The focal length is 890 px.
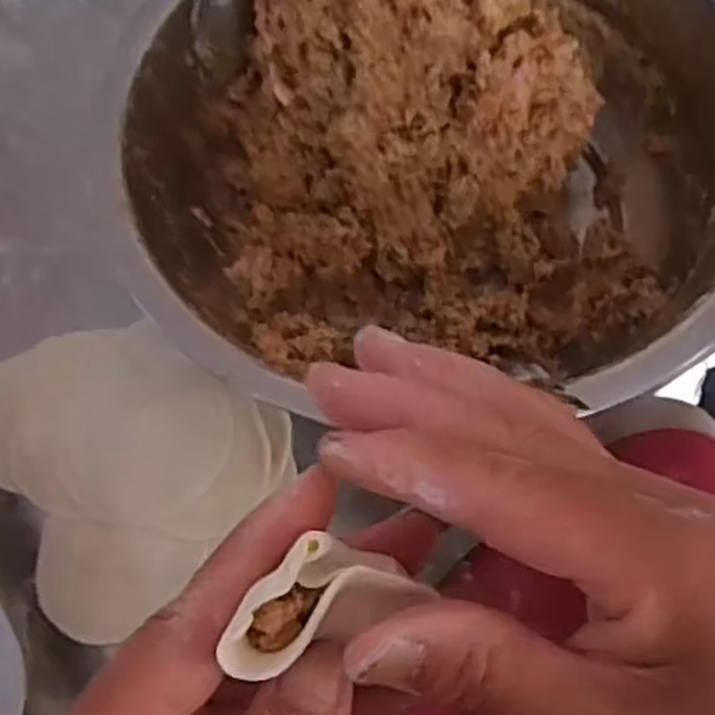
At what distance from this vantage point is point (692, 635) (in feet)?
0.538

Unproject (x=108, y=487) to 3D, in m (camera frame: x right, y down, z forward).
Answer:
(-0.107, 0.057, 0.392)

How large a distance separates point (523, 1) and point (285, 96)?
114 millimetres

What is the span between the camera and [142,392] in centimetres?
40.9

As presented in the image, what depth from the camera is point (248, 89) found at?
0.450 metres

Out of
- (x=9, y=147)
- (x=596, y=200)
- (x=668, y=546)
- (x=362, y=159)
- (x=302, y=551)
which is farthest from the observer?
(x=9, y=147)

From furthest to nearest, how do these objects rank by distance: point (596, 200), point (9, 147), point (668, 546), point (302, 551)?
point (9, 147) > point (596, 200) > point (302, 551) > point (668, 546)

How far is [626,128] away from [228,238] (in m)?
0.208

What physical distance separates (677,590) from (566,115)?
0.925ft

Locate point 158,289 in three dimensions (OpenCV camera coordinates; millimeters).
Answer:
(-73, -25, 341)

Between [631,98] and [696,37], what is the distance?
0.049m

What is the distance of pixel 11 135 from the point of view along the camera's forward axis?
0.503 meters

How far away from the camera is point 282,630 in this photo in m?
0.192

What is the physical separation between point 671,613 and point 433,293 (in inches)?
10.18

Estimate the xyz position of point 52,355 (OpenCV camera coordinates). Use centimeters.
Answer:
(-14.0, 0.0, 42.5)

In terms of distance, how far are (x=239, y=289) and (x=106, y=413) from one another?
0.082 m

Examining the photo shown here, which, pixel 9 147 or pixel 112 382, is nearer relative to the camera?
pixel 112 382

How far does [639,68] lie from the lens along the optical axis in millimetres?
439

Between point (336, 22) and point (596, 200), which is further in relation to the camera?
point (596, 200)

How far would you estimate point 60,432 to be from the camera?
0.408 meters

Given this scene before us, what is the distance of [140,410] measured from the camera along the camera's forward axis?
0.405m

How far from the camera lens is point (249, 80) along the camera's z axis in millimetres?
450

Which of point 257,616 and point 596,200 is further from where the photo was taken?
point 596,200
